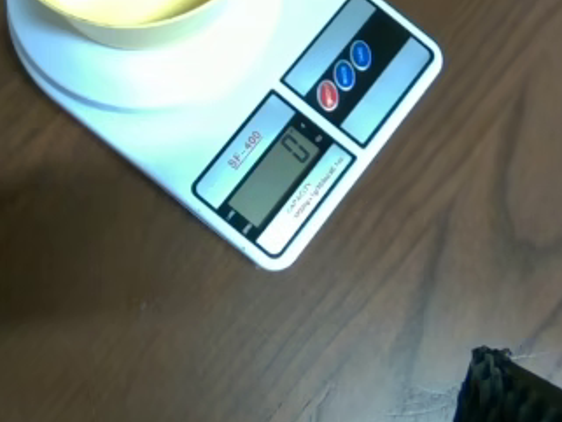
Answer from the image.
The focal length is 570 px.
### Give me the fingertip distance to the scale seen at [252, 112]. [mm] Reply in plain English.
The separation between the fingertips and the scale measures 207 millimetres.

